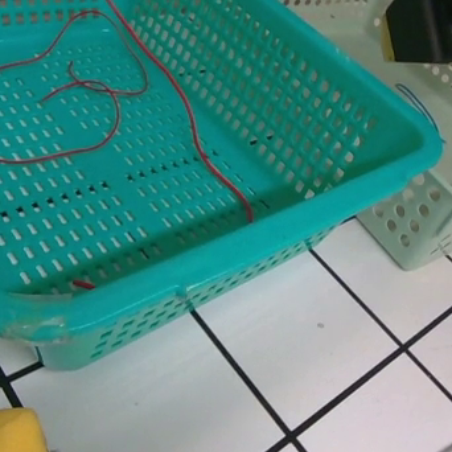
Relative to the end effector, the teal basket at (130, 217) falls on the left.
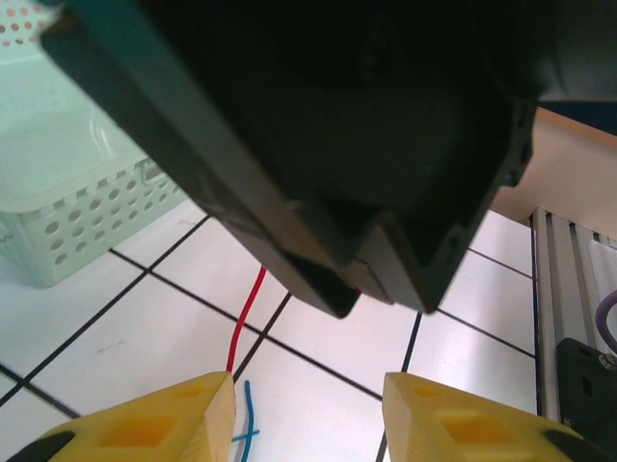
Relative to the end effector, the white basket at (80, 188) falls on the left.
